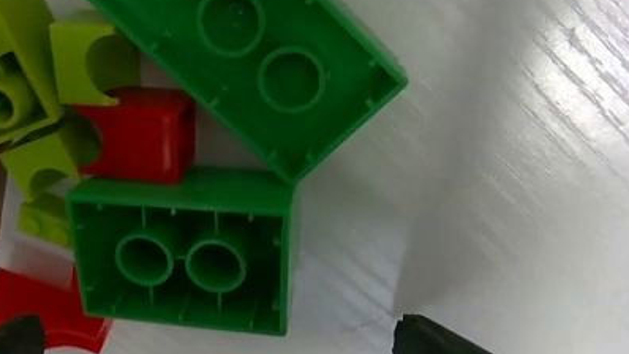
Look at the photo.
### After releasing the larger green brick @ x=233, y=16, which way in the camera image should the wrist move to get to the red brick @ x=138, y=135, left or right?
Left

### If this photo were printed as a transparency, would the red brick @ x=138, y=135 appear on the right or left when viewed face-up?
Left

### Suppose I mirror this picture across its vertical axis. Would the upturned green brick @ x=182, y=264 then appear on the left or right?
Right

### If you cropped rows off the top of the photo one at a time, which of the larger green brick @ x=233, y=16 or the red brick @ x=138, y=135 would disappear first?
The larger green brick

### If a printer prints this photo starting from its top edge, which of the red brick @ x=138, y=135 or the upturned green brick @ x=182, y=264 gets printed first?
The red brick

